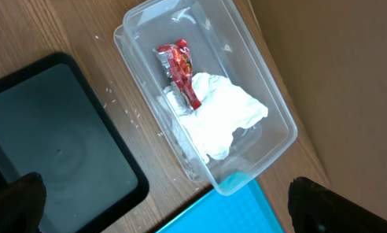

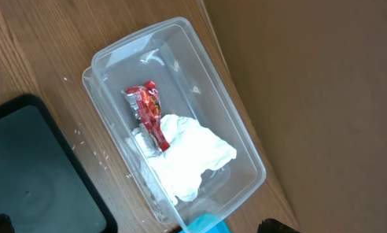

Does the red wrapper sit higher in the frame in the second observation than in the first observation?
no

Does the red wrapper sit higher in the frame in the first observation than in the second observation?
yes

